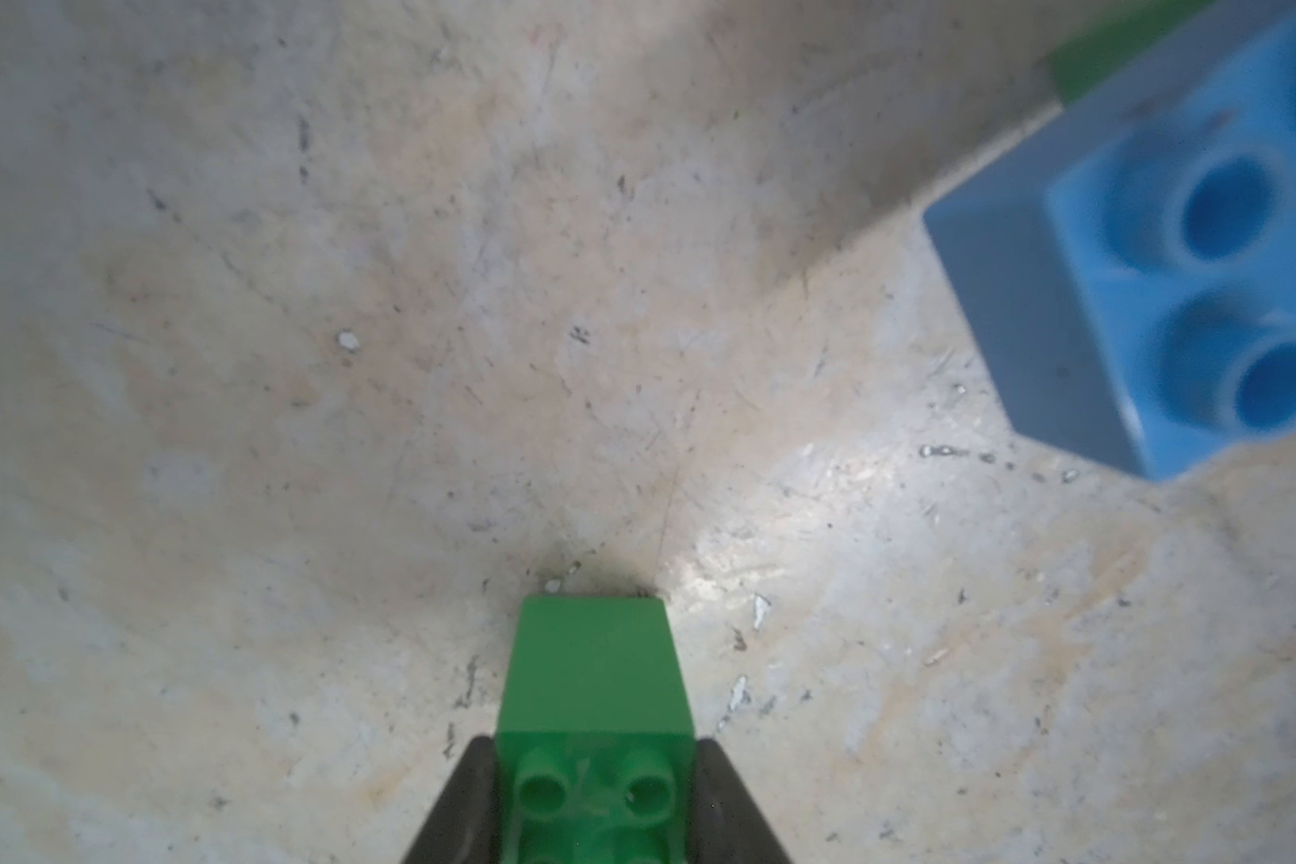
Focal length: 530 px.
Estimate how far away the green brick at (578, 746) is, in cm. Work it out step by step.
Real size ≈ 3.0 cm
Opposite edges: (496, 745), (693, 749)
Apparent size = √((693 − 496)² + (749 − 745)²) = 197 px
Depth = focal length × real size / apparent size = 530 × 3.0 / 197 = 8.1 cm
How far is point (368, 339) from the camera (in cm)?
10.3
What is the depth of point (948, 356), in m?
0.103
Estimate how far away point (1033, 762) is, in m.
0.132
